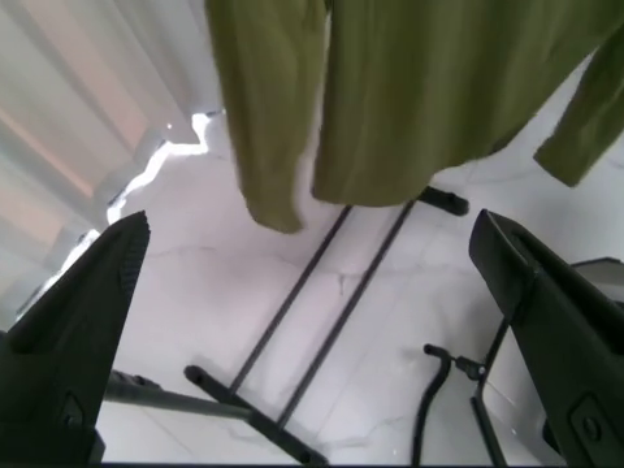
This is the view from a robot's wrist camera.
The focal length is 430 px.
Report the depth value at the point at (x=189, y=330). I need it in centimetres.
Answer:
109.6 cm
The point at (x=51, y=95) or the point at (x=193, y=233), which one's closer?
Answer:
the point at (x=51, y=95)
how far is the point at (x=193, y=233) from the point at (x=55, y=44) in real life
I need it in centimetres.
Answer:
58.6 cm
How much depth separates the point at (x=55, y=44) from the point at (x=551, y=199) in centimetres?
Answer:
18.2 cm
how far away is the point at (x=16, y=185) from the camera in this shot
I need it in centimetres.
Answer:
97.5 cm
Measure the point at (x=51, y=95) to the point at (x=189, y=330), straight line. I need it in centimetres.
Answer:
68.2 cm
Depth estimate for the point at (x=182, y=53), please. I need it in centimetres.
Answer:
119.0 cm
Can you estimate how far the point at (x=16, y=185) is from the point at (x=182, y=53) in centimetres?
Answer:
57.7 cm
